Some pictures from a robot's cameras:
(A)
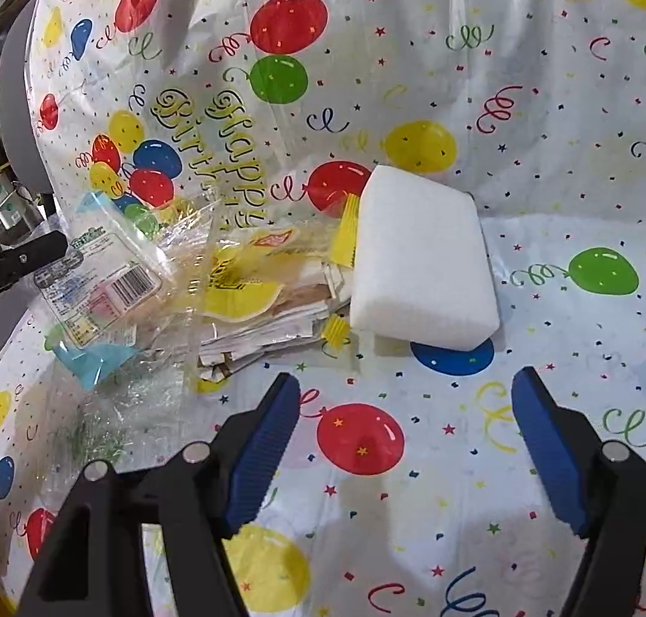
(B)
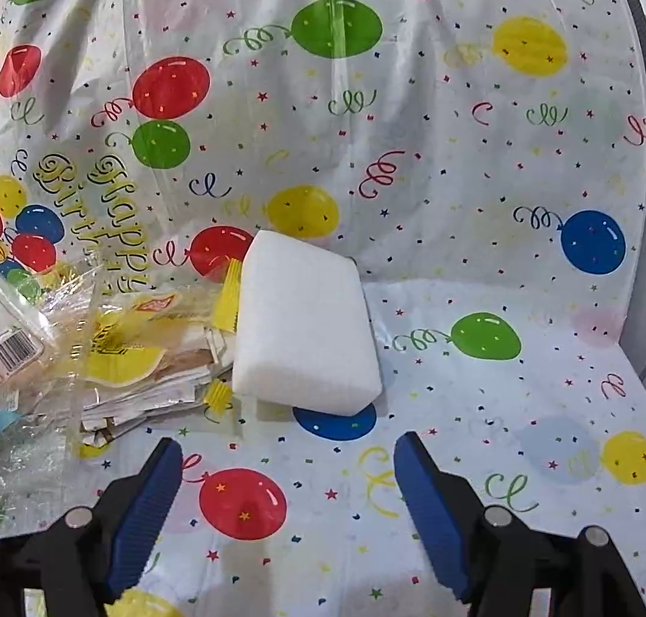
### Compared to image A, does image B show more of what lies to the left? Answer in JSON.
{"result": "no"}

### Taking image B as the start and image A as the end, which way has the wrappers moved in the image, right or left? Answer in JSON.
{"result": "right"}

